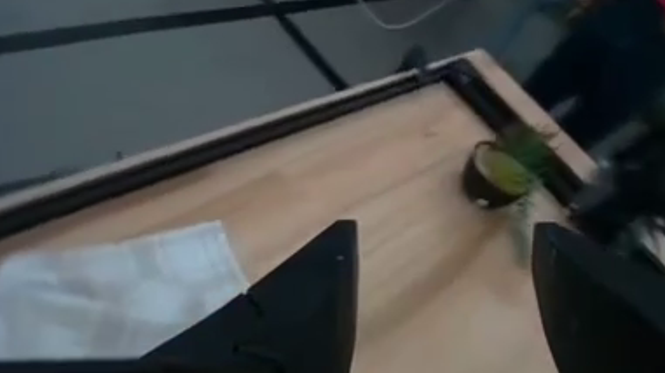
Seen from the camera, pixel [344, 138] lies at a depth of 790 millimetres.
Of pixel [147, 74] and pixel [629, 253], the lower depth value goes to pixel [629, 253].
From the camera's viewpoint, the closer of pixel [147, 323] and pixel [107, 13] is pixel [147, 323].
Pixel [157, 208] sits 605 millimetres from the camera.
From pixel [157, 208] to pixel [199, 183] it is 58 millimetres.
The picture puts pixel [199, 183] at a depth of 646 millimetres.
The distance separating pixel [107, 13] and pixel [147, 323] is roughly 1708 millimetres.
